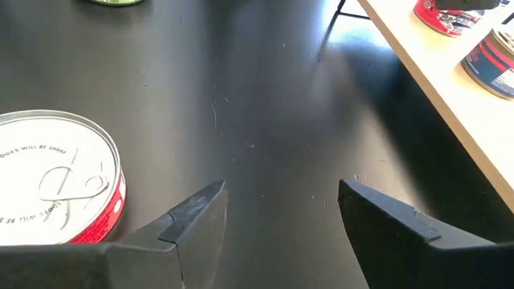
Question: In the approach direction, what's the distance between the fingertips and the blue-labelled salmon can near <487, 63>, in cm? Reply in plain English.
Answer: The remaining forward travel before the fingers are even with the blue-labelled salmon can near <487, 63> is 22.5 centimetres.

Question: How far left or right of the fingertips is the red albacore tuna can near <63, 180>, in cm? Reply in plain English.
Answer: Taken left-right from the claw, the red albacore tuna can near <63, 180> is located 11.4 centimetres left.

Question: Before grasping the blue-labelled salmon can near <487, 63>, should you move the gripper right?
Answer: Yep

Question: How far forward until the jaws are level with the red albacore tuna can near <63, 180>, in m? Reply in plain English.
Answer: The forward distance from the fingertips along the gripper's pointing direction to the red albacore tuna can near <63, 180> is 0.025 metres.

